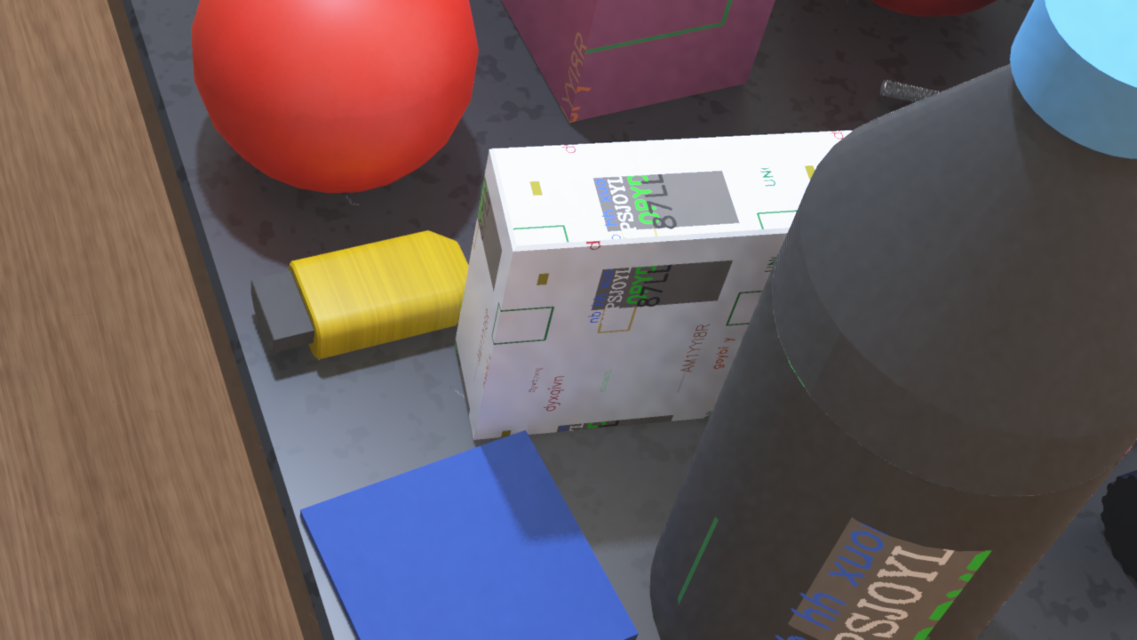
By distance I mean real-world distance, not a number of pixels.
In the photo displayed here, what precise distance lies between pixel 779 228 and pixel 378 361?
109 mm

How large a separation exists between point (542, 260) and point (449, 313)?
0.068 meters

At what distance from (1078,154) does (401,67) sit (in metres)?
0.188

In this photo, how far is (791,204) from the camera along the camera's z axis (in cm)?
35.2

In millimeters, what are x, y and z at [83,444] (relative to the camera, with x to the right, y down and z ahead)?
(-343, 88, 1176)

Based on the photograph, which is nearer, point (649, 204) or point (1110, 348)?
point (1110, 348)

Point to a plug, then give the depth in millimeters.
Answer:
[362, 295], 394 millimeters

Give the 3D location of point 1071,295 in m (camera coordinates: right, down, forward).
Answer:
(0.075, -0.004, 0.249)

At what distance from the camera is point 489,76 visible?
46.3cm

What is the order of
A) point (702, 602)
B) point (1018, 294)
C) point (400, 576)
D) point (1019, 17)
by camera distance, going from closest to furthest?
point (1018, 294), point (702, 602), point (400, 576), point (1019, 17)

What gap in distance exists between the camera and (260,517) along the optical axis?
1.164 meters

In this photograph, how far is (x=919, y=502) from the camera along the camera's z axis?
27.8 cm

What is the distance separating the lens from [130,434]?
118.7 centimetres

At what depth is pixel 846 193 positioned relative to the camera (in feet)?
0.886

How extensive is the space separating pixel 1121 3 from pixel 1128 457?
21.1cm

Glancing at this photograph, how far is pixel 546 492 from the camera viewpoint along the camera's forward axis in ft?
1.259

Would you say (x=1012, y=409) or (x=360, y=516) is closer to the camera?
(x=1012, y=409)

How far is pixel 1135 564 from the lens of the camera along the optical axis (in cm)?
39.4
